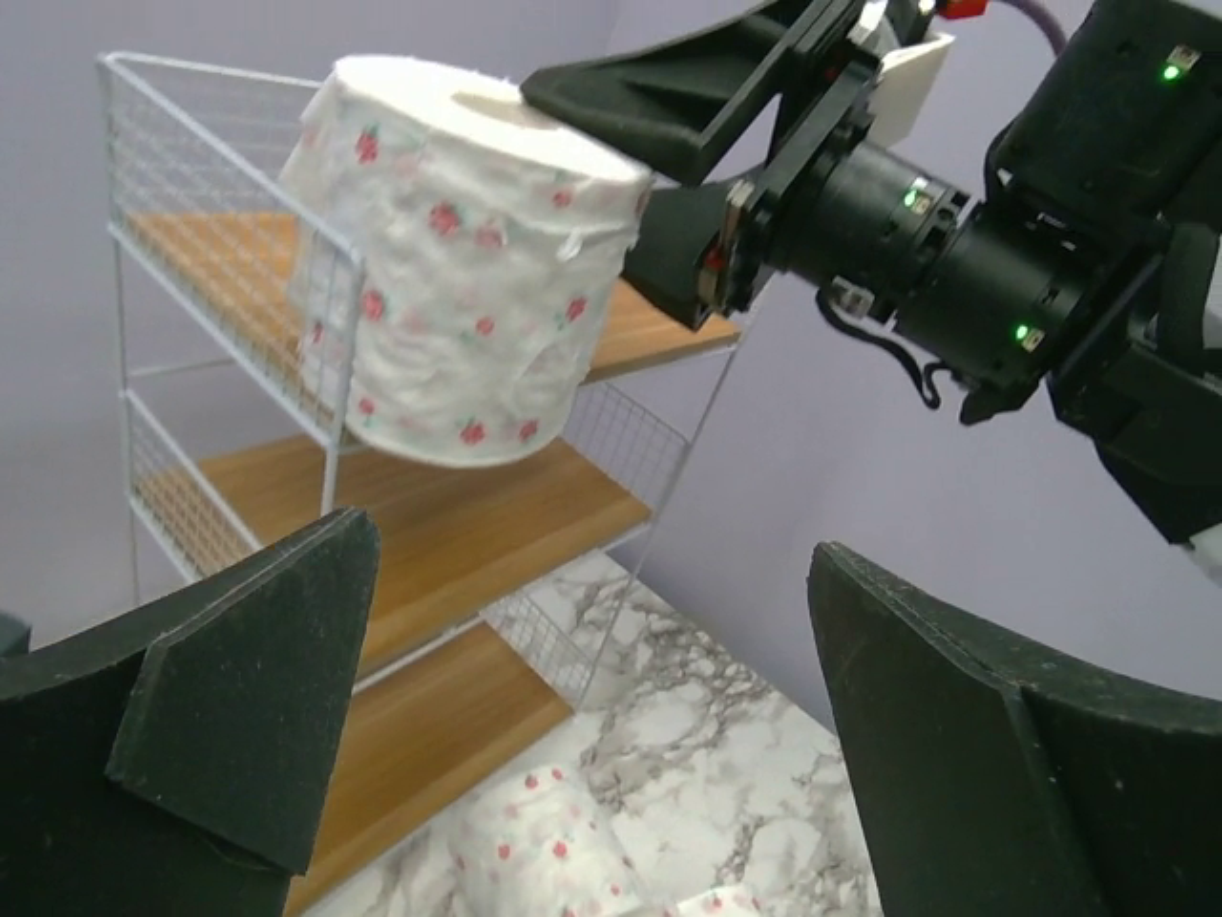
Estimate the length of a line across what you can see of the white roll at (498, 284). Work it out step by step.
Actual span ~ 9.8 cm
Edges: (335, 226), (602, 322)
Span in the image = sqrt((602 - 335)**2 + (322 - 226)**2) = 284 px
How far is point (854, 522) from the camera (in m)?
0.742
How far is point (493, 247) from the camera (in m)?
0.231
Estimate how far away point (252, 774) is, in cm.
9.3
